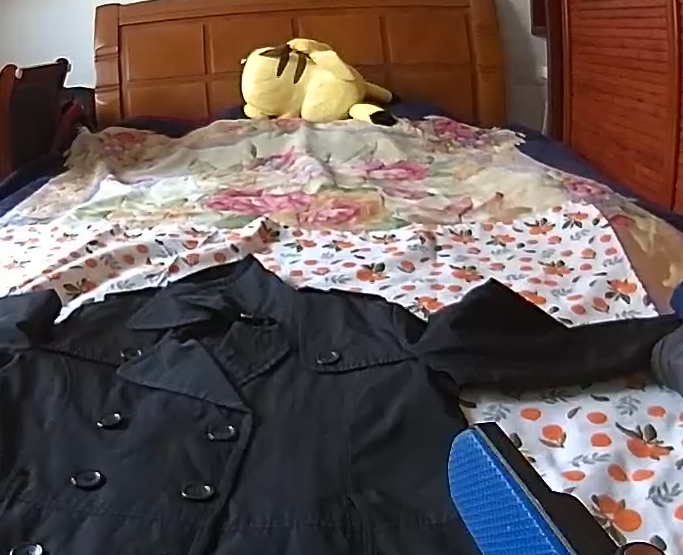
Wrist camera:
Prompt: Could you tell me how far apart the spot at pixel 504,535 and the spot at pixel 141,108 really are? Use metres.
Response: Around 2.10 meters.

Prompt: delta depth the spot at pixel 395,76 vs the spot at pixel 581,30? Use metres.
Response: Around 0.44 meters.

Prompt: Which is the more faraway one, the spot at pixel 201,147 or the spot at pixel 10,350?
Response: The spot at pixel 201,147.

Prompt: Check whether the spot at pixel 141,108 lies at a greater depth than the spot at pixel 269,487. Reply YES or NO.
Response: YES.

Prompt: Let me know the depth of the spot at pixel 504,535. Use metres.
Response: Around 0.09 meters.

Prompt: The spot at pixel 10,350 is how far from the spot at pixel 395,76? Use metres.
Response: Around 1.69 meters.

Prompt: how far away is the spot at pixel 201,147 from the spot at pixel 269,487
Use metres.
Response: Around 1.40 meters.

